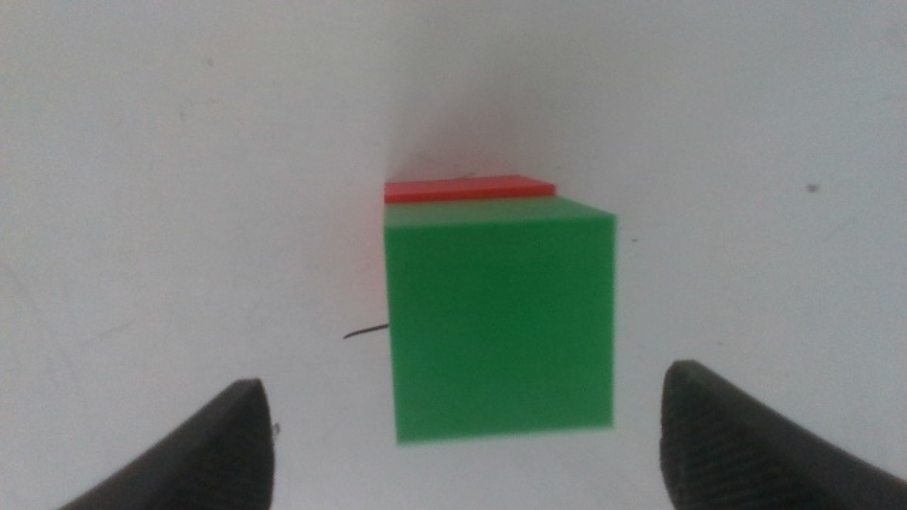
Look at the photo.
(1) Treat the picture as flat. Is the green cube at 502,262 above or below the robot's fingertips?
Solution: Above.
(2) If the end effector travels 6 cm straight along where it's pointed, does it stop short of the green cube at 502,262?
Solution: No.
